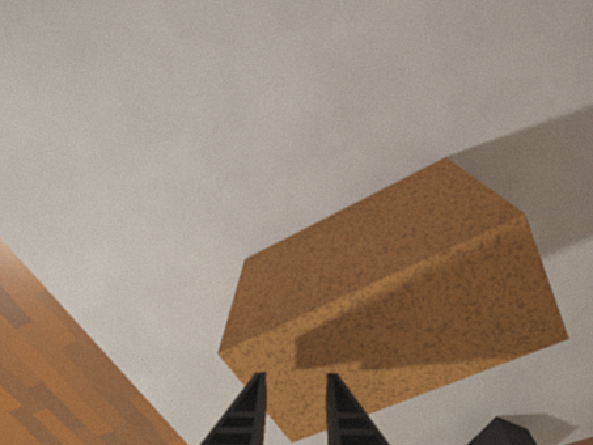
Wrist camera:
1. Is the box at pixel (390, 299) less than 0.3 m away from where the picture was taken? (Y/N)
Y
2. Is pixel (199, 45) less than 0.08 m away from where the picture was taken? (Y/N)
N
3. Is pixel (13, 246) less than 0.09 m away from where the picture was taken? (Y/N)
N
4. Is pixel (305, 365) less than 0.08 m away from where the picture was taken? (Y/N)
N
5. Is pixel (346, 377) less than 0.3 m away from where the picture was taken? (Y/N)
Y
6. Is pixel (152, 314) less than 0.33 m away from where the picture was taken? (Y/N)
Y
